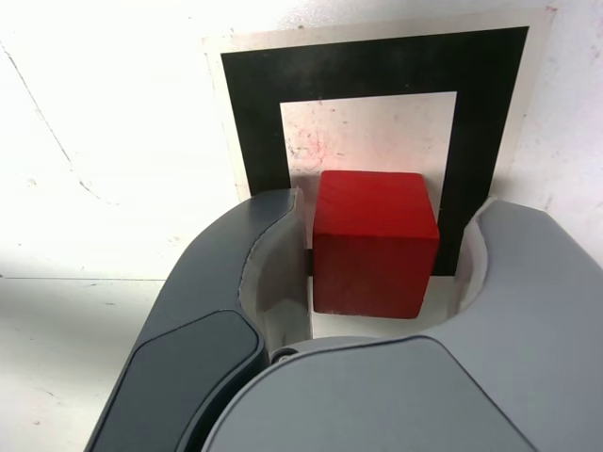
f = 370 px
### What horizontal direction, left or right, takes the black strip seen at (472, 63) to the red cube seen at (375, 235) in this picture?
left

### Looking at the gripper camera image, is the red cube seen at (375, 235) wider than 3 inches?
no

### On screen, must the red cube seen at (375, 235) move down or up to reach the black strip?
up

